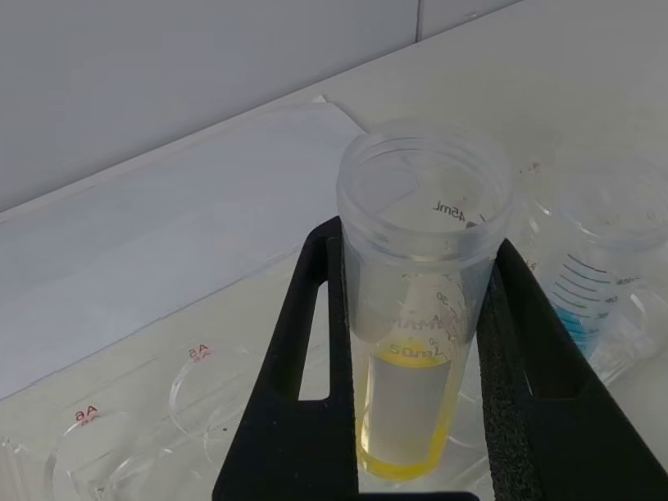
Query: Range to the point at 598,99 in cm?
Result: 35.7
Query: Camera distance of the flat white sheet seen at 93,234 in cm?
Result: 30.2
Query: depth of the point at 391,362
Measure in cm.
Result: 11.5
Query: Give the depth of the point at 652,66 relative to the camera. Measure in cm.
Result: 37.9
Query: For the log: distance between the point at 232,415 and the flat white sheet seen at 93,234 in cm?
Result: 13.7
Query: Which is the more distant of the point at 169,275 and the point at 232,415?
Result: point at 169,275
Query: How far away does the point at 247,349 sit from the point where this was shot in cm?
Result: 25.6
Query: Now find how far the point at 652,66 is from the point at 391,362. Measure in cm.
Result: 38.3
